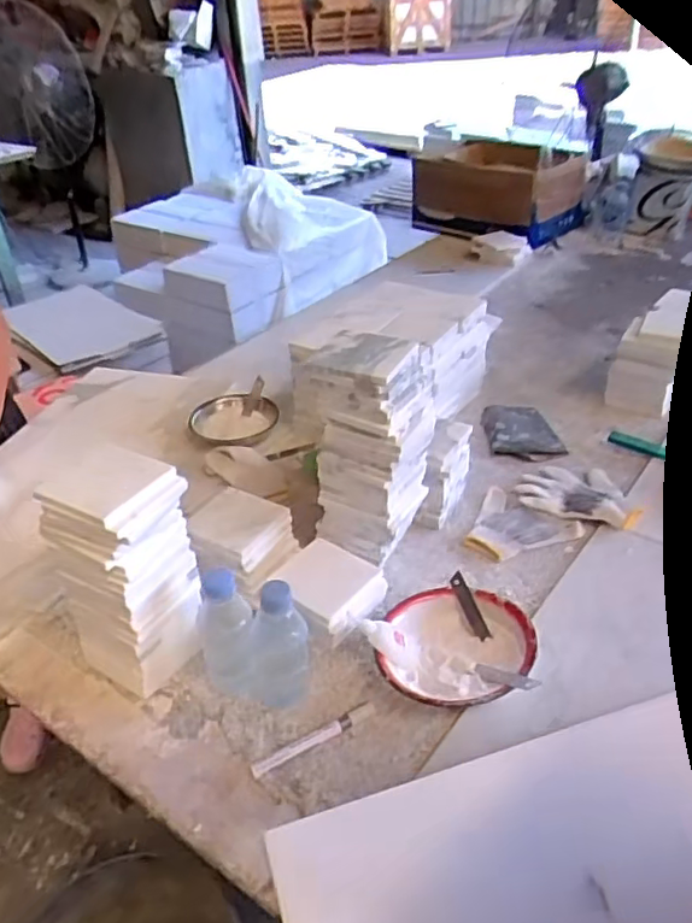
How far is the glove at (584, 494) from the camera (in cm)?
107.3
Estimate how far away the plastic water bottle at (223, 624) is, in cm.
79.6
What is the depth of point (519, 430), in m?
1.21
